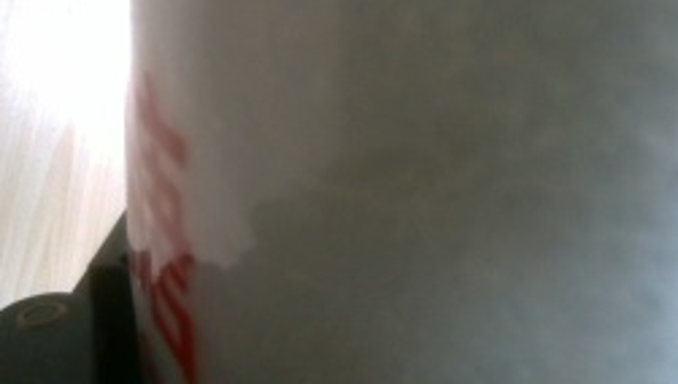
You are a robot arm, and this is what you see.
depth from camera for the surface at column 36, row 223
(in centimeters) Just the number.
23.5

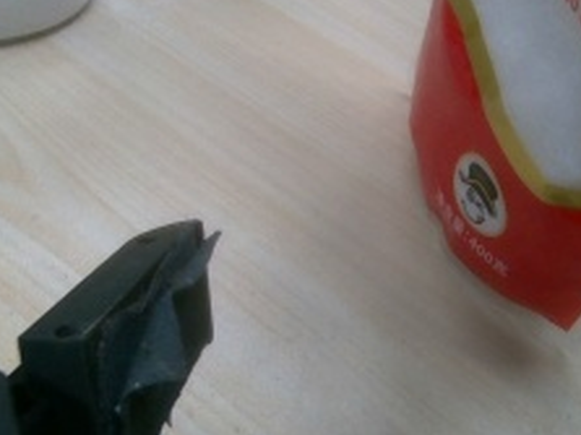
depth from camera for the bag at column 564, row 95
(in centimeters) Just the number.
10.9

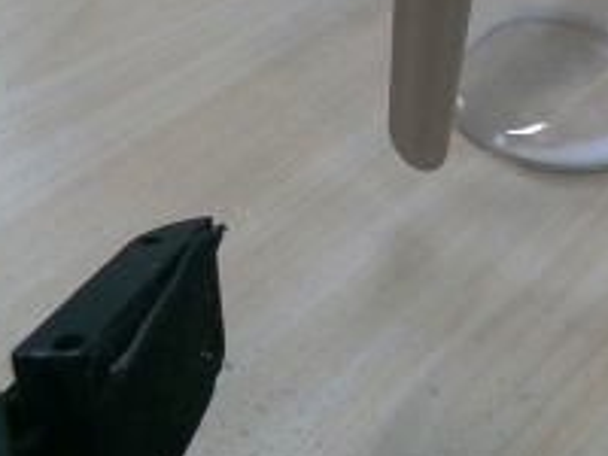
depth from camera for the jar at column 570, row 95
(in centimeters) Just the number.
16.4

